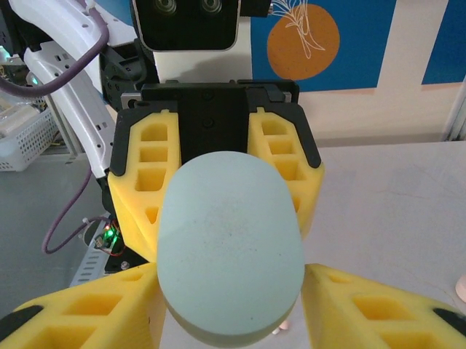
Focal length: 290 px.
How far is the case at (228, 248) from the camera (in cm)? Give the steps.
Real size ≈ 4.0 cm
Edges: (157, 248), (302, 248)
Size in the image = 302 - 157 = 145 px
Distance = focal length · real size / size in the image = 290 · 4.0 / 145 = 8.0 cm
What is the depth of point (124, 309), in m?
0.062
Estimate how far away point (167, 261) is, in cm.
7.6
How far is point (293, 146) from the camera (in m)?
0.123
